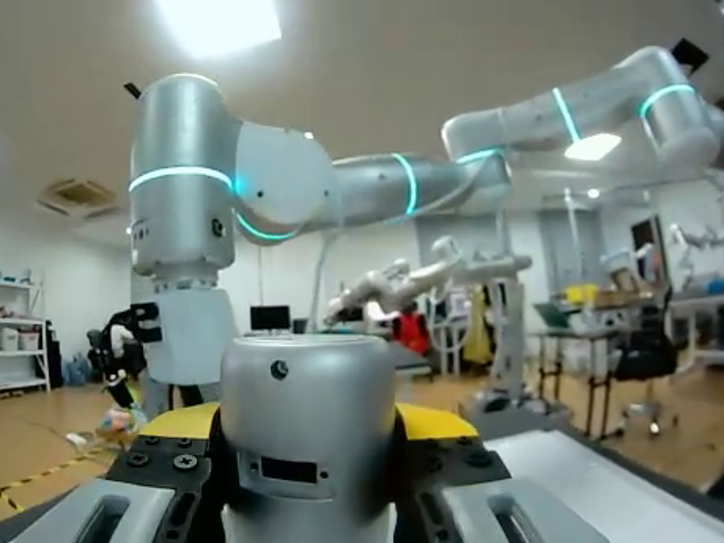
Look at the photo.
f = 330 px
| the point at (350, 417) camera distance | 73 mm. |
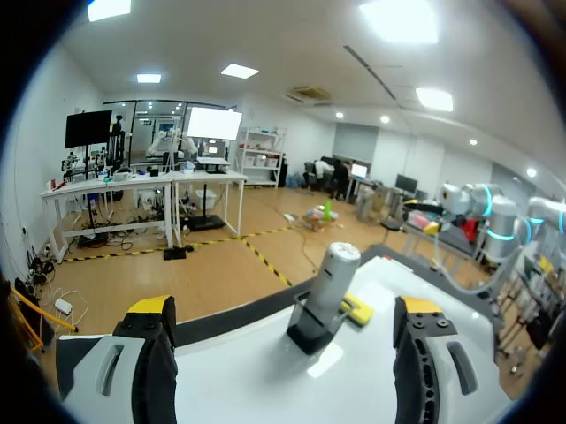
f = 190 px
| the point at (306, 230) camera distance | 2808 mm. |
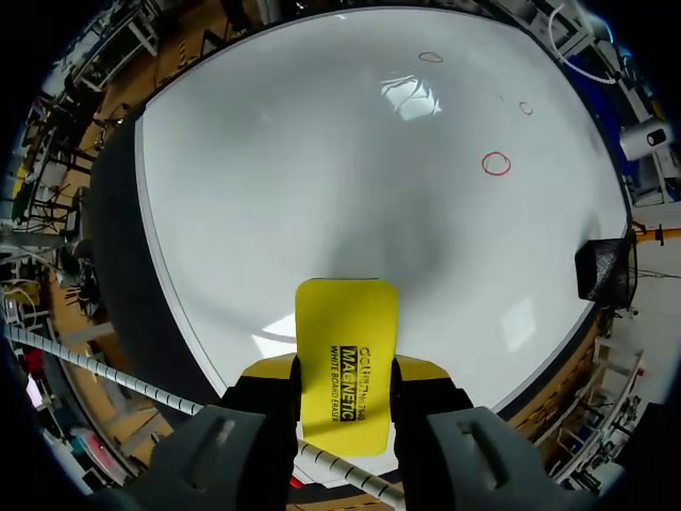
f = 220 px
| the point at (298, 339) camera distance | 93 mm. |
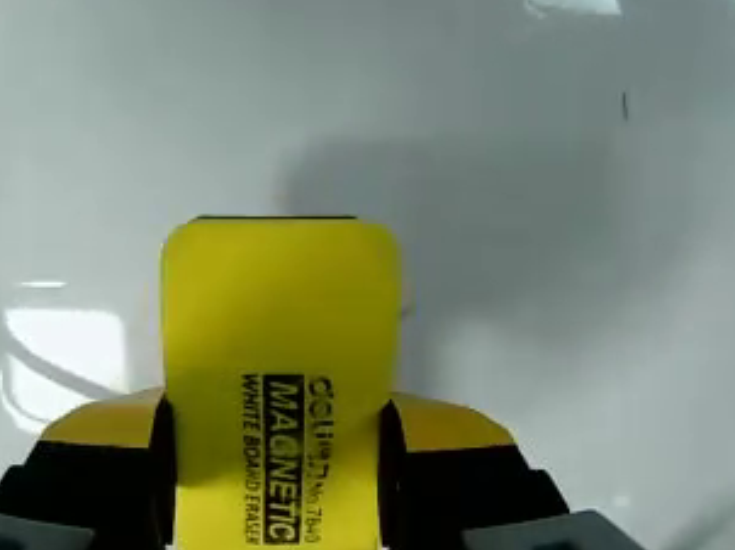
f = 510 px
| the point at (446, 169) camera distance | 178 mm. |
